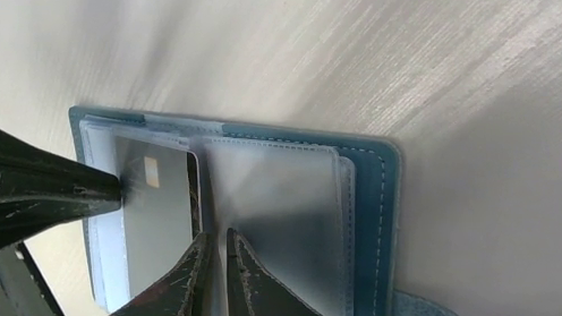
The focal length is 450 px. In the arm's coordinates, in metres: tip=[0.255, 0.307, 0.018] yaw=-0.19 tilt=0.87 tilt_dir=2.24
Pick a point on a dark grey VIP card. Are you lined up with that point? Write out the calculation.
Dark grey VIP card: at (158, 174)
Where the gripper would land if lowered straight down: (228, 238)
Gap right in the image ≈ -0.033 m
Gap up in the image ≈ 0.015 m
Image right, in the arm's axes = (cos(yaw), sin(yaw)) = (cos(-0.19), sin(-0.19)) = (0.982, -0.189)
Image up, in the arm's axes = (-sin(yaw), cos(yaw)) = (0.189, 0.982)
Move = gap right × image right + gap up × image up = -0.033 × (0.982, -0.189) + 0.015 × (0.189, 0.982) = (-0.030, 0.021) m
Target = tip + move = (0.255, 0.307) + (-0.030, 0.021) = (0.225, 0.328) m
Distance to move = √((-0.030)² + 0.021²) = 0.037 m
Lined up (within 0.02 m)? 0.037 ≥ 0.02, so no
